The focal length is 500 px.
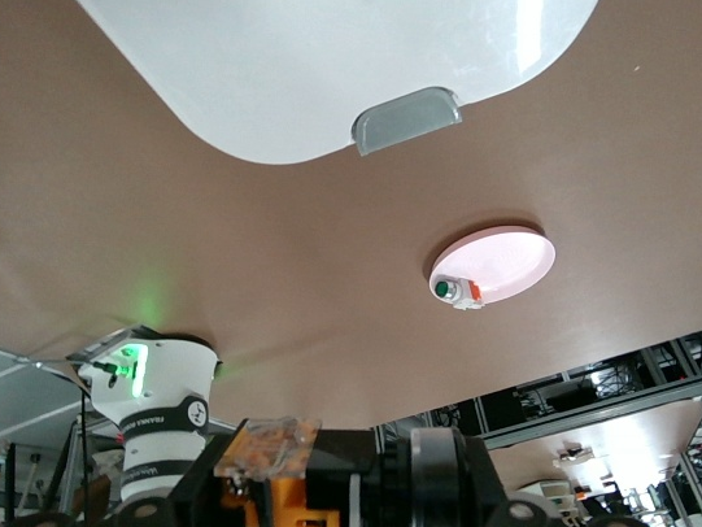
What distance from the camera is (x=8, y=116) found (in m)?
0.444

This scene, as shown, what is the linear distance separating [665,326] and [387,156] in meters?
0.862

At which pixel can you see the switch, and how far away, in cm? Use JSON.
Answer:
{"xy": [278, 504], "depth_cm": 12.0}

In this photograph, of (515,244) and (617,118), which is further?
(515,244)

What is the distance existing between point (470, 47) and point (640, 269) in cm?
71.0

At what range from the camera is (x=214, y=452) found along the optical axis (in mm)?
143

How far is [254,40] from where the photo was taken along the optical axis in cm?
24.7

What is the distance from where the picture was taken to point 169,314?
74.0 centimetres

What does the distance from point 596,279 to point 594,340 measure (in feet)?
0.980

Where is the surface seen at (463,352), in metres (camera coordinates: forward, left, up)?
(1.008, -0.230, -0.181)

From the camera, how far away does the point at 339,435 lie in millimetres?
139

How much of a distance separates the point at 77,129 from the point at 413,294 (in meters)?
0.499

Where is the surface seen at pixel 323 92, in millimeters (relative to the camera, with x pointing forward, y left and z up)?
(277, 14, 92)

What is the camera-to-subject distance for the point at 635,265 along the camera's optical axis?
0.807 meters

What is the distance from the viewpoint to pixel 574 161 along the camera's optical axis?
576 mm

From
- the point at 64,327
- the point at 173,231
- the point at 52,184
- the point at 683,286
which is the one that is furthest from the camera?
the point at 683,286

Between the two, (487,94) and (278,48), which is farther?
(487,94)

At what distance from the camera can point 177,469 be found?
0.712 meters
